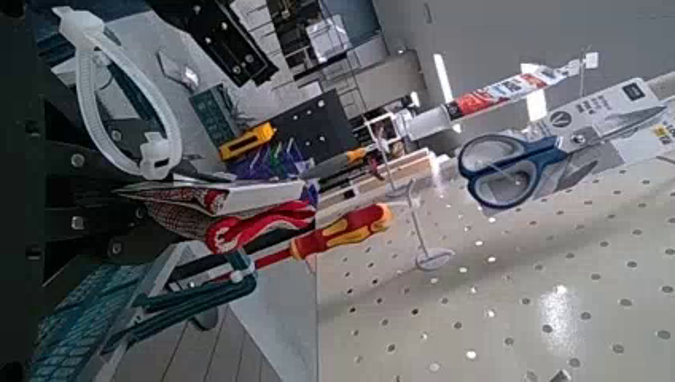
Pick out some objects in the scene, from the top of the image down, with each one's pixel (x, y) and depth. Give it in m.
white pegboard hook: [588, 59], 0.449 m
glue tube: [511, 89], 0.450 m
blue-handled scissors: [502, 172], 0.301 m
white pegboard hook: [430, 258], 0.360 m
white pegboard: [580, 280], 0.274 m

